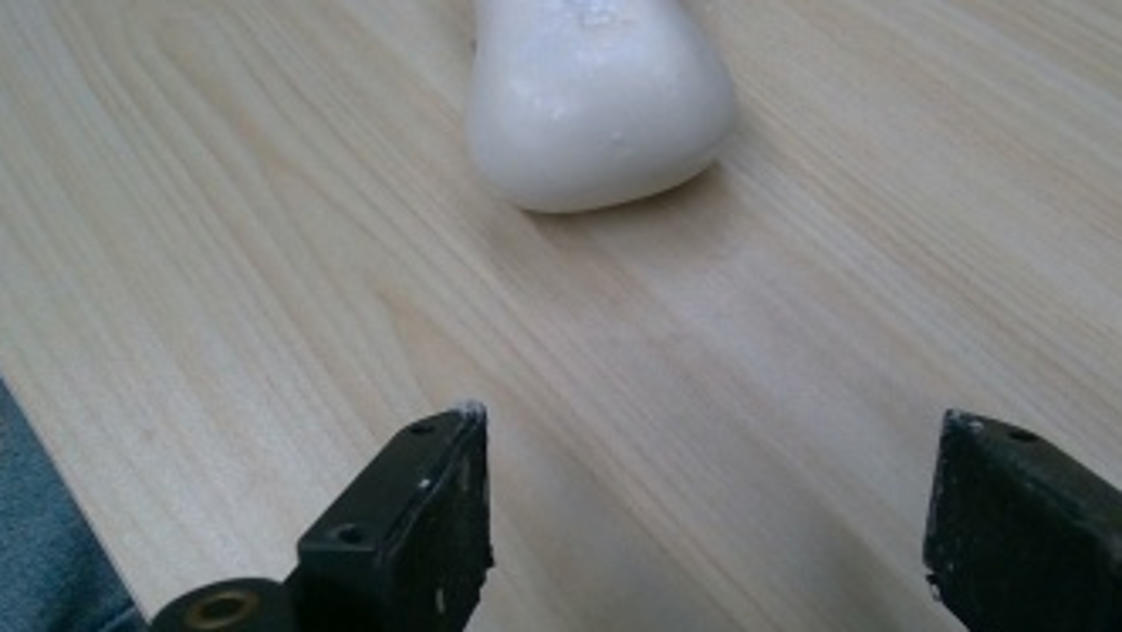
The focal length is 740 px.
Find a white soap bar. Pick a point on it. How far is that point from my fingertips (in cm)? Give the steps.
Where the fingertips would meet: at (695, 444), depth ≈ 11.2 cm
White soap bar: at (599, 113), depth ≈ 12.8 cm
Forward = object depth - fingertip depth = 12.8 - 11.2 = 1.6 cm
Right of the fingertips ≈ -1.5 cm
Down from the fingertips ≈ -5.7 cm
Straight-line distance = √(forward² + right² + down²) = √(1.6² + (-1.5)² + (-5.7)²) = 6.1 cm
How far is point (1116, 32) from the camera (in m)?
0.159
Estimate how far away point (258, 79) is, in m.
0.172
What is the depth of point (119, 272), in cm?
15.6
